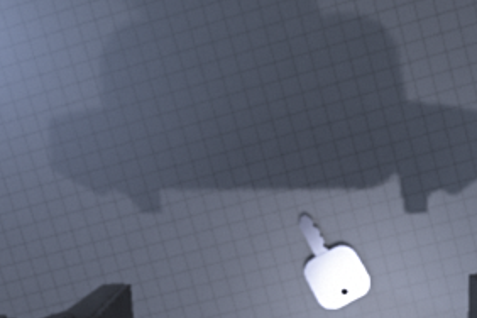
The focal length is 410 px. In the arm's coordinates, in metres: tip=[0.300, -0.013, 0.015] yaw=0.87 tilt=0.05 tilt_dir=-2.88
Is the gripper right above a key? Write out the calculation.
Key: pixel (332, 269)
Going straight down, the gripper lands at: (303, 251)
Error right in the picture ≈ 0.013 m
Error up in the picture ≈ -0.007 m
Picture right, in the arm's axes = (cos(yaw), sin(yaw)) = (cos(0.87), sin(0.87)) = (0.645, 0.764)
Picture up, in the arm's axes = (-sin(yaw), cos(yaw)) = (-0.764, 0.645)
Move = error right × picture right + error up × picture up = 0.013 × (0.645, 0.764) + (-0.007) × (-0.764, 0.645) = (0.014, 0.005) m
New position = tip + move = (0.300, -0.013) + (0.014, 0.005) = (0.314, -0.008) m
Length of the move = √(0.014² + 0.005²) = 0.015 m
Lined up (within 0.02 m)? 0.015 < 0.02, so yes
